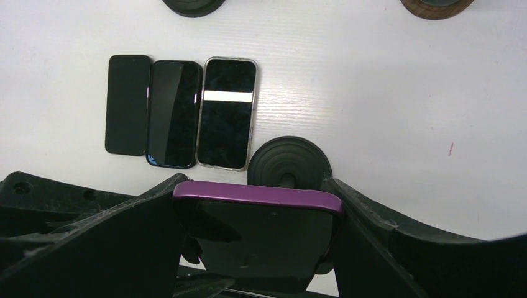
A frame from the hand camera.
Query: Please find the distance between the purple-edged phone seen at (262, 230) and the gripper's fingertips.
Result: ~39mm.
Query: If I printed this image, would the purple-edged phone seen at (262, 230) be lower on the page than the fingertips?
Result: Yes.
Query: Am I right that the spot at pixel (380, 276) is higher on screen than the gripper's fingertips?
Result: No.
